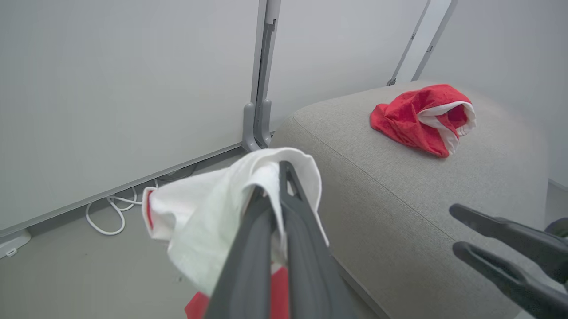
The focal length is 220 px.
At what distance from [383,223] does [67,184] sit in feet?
2.316

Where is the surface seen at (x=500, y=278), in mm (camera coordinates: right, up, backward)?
(105, -61, -98)

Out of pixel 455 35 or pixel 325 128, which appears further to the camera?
pixel 455 35

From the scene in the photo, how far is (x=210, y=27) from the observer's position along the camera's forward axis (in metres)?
0.526

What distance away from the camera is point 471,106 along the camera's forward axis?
0.357 metres

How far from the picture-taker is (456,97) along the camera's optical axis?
36.6 centimetres

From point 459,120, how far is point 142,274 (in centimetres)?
75.9

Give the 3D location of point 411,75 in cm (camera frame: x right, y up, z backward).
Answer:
(80.1, 49.3, -134.9)

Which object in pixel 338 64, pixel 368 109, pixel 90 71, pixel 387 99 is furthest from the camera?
pixel 338 64

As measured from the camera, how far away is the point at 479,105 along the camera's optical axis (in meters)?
0.754

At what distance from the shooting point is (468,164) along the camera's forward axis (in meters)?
0.422

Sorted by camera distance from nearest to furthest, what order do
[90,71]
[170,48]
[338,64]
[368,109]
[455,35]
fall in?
[90,71]
[170,48]
[368,109]
[338,64]
[455,35]

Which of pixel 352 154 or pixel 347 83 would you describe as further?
pixel 347 83

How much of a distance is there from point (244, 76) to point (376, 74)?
0.913 meters

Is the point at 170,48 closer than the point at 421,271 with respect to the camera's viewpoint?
No

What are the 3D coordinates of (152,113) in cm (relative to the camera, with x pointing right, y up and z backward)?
(-33.9, 10.2, -54.8)

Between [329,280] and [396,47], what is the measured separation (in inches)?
57.89

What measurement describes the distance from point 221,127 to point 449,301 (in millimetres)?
696

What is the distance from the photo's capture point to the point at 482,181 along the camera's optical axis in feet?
1.275

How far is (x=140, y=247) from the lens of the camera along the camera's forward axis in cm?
54.9

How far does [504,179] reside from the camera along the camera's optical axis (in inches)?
16.06

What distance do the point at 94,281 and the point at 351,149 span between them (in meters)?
0.650

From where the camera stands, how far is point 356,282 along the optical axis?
0.459 m
